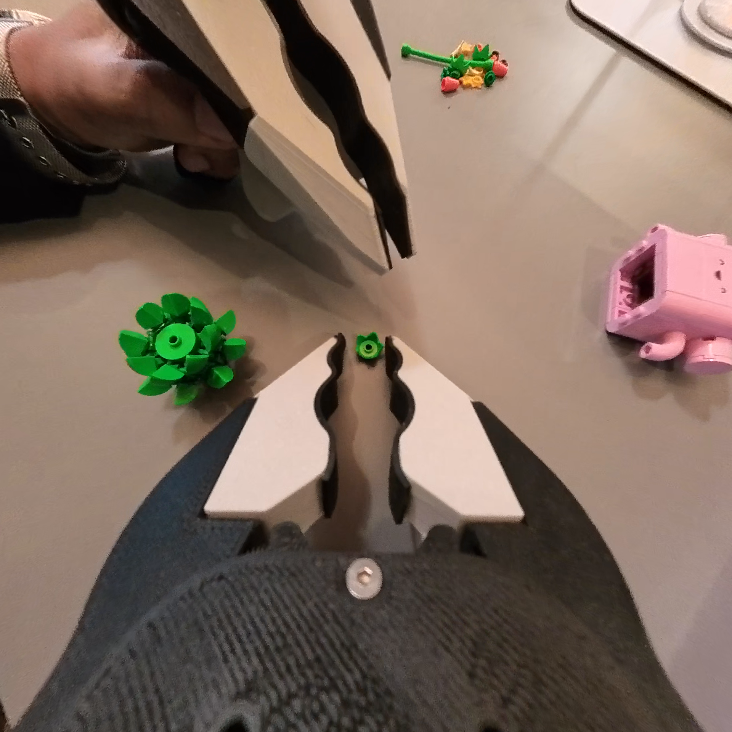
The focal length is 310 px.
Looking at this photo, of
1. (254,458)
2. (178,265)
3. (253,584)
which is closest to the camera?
(253,584)

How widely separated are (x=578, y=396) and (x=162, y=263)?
0.236 m

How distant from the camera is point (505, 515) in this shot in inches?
2.49

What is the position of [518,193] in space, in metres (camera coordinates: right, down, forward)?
(0.097, -0.110, 0.196)

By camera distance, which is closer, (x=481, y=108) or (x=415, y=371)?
(x=415, y=371)

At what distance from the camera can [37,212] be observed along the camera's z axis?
0.171 m

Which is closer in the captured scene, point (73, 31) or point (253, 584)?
point (253, 584)

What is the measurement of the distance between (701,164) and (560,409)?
211 millimetres

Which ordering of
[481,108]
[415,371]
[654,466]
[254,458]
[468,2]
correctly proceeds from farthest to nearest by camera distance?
[468,2], [481,108], [654,466], [415,371], [254,458]

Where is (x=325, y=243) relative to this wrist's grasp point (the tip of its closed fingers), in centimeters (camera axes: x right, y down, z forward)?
(-2.4, -5.7, 2.8)

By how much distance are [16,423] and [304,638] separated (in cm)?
18.6

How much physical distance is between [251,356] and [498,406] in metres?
0.128

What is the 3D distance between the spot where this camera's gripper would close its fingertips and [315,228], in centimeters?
8.0

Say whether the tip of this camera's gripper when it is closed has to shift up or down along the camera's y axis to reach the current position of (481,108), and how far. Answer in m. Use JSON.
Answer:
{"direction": "up", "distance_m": 0.169}

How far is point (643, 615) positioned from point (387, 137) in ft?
0.720

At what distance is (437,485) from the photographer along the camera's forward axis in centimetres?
6.9

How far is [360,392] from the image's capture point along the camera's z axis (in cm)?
15.5

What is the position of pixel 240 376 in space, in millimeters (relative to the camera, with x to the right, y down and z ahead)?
(-63, 5, 155)

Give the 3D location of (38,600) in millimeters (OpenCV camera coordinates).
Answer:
(-132, 95, 124)

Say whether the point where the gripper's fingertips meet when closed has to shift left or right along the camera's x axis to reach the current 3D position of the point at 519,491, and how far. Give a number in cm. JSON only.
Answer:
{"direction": "right", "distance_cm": 3.4}

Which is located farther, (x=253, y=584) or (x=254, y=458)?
(x=254, y=458)

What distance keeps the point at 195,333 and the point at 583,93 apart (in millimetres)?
313

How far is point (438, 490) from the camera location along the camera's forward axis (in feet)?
0.223

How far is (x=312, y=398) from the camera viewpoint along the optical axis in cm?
9.4

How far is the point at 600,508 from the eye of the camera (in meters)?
0.141

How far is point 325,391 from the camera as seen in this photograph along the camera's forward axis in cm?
10.1

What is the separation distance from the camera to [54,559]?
12.8 centimetres
